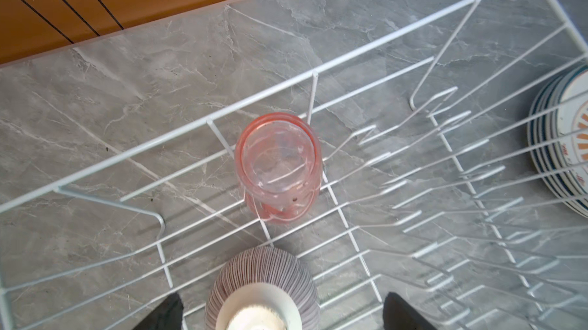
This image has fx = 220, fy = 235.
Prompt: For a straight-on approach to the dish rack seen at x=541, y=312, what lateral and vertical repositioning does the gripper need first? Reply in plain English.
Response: Adjust 29.0 centimetres right and 14.3 centimetres down.

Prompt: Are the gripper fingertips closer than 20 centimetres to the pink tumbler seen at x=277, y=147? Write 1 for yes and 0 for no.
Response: 1

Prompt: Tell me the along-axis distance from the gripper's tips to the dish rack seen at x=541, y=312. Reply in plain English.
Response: Around 9.2 centimetres to go.

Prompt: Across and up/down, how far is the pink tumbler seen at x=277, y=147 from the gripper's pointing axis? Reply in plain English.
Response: The gripper should go 0.3 centimetres left and 4.0 centimetres up.

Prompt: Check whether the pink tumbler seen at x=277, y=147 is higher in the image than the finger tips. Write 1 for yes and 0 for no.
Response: 1.

